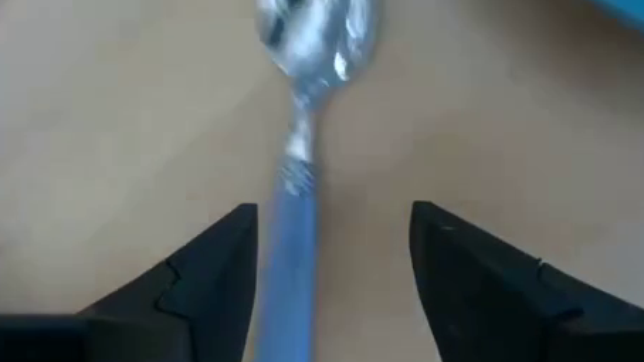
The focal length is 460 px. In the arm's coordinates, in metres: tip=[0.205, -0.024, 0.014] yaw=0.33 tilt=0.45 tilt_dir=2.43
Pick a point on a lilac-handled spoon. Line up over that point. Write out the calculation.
Lilac-handled spoon: at (304, 168)
Spot straight below the gripper: (339, 208)
Error right in the picture: about -0.010 m
Error up in the picture: about 0.013 m
Picture right, in the arm's axes = (cos(yaw), sin(yaw)) = (cos(0.33), sin(0.33)) = (0.946, 0.324)
Picture up, in the arm's axes = (-sin(yaw), cos(yaw)) = (-0.324, 0.946)
Move = error right * picture right + error up * picture up = -0.010 * (0.946, 0.324) + 0.013 * (-0.324, 0.946) = (-0.014, 0.009) m
New position = tip + move = (0.205, -0.024) + (-0.014, 0.009) = (0.191, -0.015) m
Distance to move = sqrt((-0.014)^2 + 0.009^2) = 0.017 m
Already lined up (within 0.02 m)? 0.017 < 0.02, so yes
